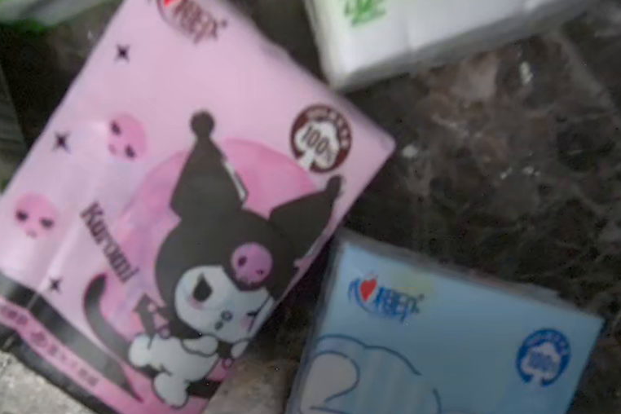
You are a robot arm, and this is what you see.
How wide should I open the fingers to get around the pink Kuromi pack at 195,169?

Approximately 0.05 metres.

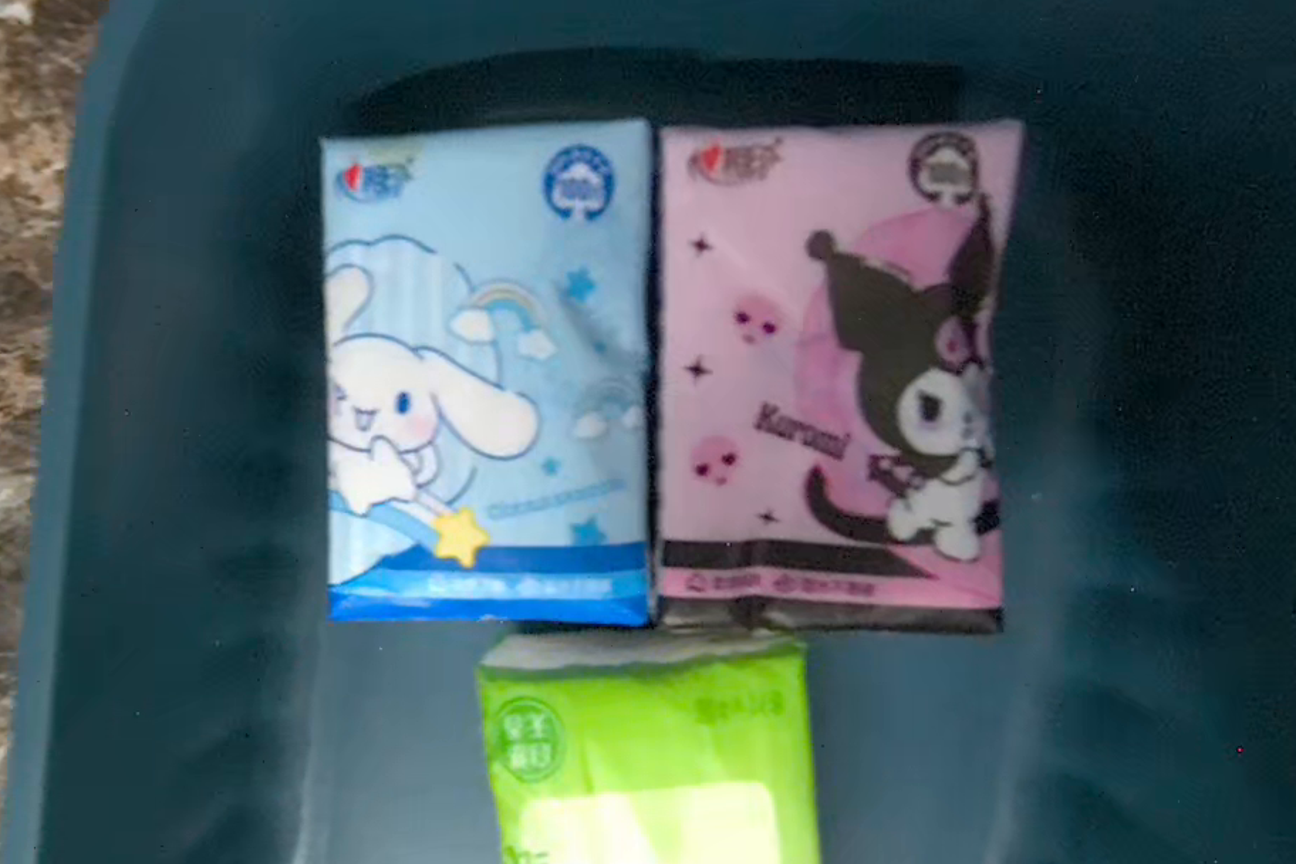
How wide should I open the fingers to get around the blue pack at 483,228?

Approximately 0.05 metres.

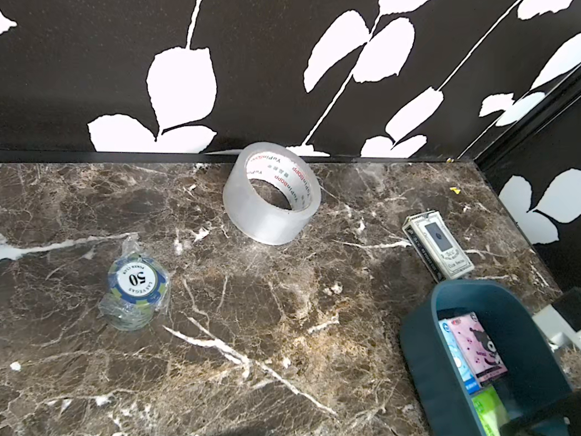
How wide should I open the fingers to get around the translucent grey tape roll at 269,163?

Approximately 0.09 metres.

